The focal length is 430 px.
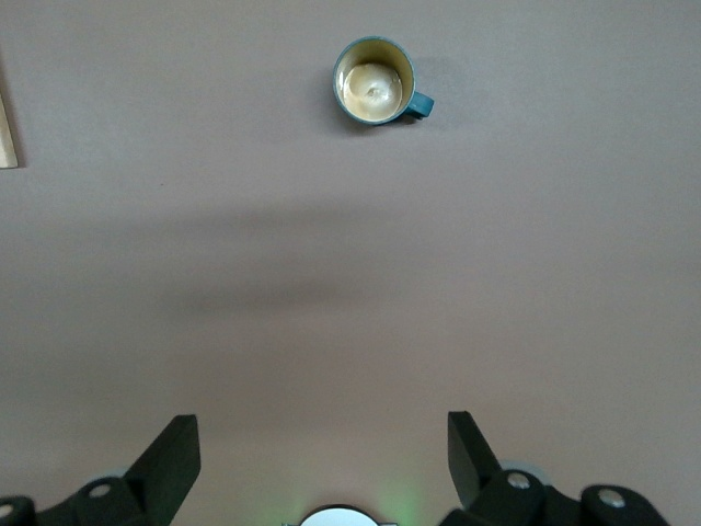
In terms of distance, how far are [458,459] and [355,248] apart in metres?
0.434

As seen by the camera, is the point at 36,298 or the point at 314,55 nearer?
the point at 314,55

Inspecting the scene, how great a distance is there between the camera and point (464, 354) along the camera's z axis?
1.937 ft

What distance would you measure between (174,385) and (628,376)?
0.651 metres

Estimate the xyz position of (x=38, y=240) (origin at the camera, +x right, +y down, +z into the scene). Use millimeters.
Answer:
(-432, -33, 576)

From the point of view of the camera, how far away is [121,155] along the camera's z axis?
21.38 inches

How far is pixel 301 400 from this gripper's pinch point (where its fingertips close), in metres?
0.481

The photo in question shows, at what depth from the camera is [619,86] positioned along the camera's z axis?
496mm

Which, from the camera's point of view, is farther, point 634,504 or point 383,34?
point 383,34

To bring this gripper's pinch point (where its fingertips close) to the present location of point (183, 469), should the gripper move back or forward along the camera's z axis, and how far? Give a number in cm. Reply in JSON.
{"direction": "back", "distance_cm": 2.7}

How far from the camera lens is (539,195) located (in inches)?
20.97

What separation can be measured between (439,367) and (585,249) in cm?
24.9

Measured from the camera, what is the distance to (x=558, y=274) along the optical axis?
1.828 ft

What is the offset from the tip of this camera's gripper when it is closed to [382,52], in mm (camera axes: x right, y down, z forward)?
(43, -291, 295)

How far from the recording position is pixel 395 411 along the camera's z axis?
61.7 cm

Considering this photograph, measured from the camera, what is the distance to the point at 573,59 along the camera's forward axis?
491 mm

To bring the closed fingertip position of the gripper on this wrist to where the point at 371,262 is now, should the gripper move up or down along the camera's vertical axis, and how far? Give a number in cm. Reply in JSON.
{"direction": "up", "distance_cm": 6.3}

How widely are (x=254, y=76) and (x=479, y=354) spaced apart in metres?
0.467

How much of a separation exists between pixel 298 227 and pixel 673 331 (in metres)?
0.526

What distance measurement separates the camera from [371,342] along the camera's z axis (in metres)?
0.592

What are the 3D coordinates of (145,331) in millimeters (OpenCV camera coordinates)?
(-298, 96, 603)

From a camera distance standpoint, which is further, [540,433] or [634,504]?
[540,433]

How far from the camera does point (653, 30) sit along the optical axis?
47.9 cm

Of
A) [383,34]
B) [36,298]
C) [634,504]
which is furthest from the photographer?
[36,298]

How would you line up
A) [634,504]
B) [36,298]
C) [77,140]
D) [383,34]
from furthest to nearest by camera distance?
[36,298]
[77,140]
[383,34]
[634,504]

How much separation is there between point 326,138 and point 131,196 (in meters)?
0.270

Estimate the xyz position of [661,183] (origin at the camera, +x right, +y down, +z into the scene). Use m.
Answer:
(0.383, -0.101, 0.522)
